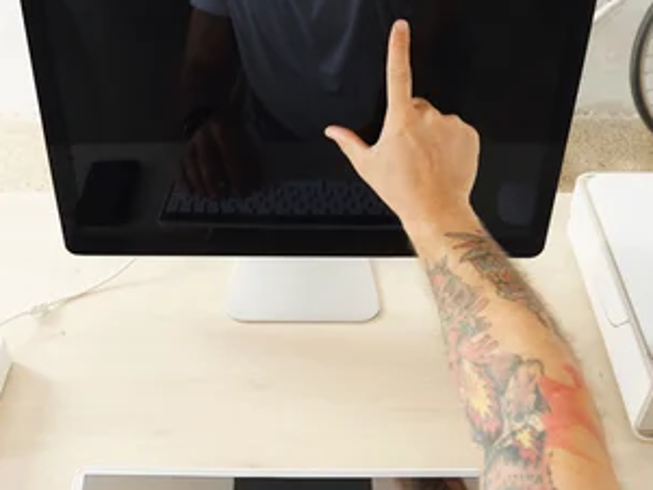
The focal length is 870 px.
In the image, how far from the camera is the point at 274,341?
1007mm

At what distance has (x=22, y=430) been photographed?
89cm

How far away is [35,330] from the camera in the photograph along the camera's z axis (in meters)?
1.00

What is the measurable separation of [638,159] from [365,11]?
1.94m

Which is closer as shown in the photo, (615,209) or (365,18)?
(365,18)

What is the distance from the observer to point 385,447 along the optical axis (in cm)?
89

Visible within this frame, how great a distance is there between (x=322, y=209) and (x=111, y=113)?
9.7 inches

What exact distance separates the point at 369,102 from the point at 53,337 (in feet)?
1.48

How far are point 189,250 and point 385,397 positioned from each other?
276 mm

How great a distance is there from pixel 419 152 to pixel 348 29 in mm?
143

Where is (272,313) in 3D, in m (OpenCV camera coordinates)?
(-0.06, 0.08, 1.03)

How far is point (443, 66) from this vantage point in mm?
884

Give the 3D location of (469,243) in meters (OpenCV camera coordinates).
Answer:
(0.13, 0.00, 0.84)

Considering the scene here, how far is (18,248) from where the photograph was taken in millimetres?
1109

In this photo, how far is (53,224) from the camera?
1149mm

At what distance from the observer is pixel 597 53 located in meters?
2.56

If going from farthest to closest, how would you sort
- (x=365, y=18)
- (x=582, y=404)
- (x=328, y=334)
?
1. (x=328, y=334)
2. (x=365, y=18)
3. (x=582, y=404)

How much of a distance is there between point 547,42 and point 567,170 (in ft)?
5.69

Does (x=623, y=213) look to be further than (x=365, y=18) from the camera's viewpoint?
Yes

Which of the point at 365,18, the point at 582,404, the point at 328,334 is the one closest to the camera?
the point at 582,404

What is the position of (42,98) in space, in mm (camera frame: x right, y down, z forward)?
(-290, -149, 882)

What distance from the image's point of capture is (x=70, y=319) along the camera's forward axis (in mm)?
1019

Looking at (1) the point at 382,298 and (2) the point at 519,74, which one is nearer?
(2) the point at 519,74
